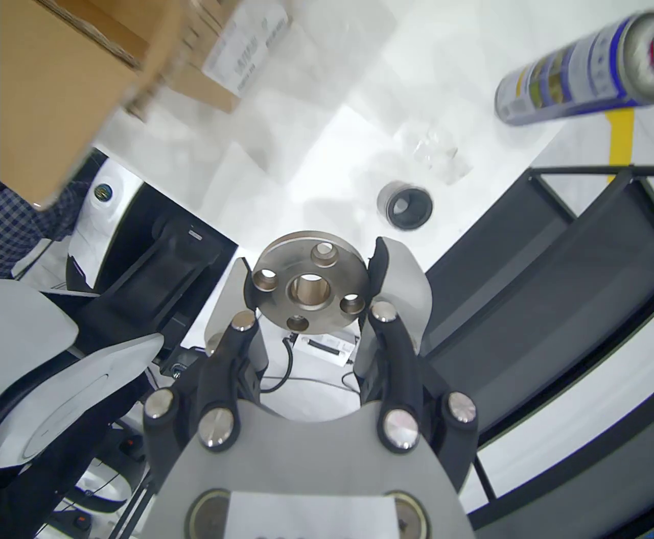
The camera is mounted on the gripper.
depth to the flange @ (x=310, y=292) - 121 mm.
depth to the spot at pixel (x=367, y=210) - 333 mm.
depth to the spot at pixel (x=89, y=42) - 147 mm.
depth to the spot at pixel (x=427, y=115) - 282 mm.
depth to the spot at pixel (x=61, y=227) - 623 mm.
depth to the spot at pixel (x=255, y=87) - 294 mm.
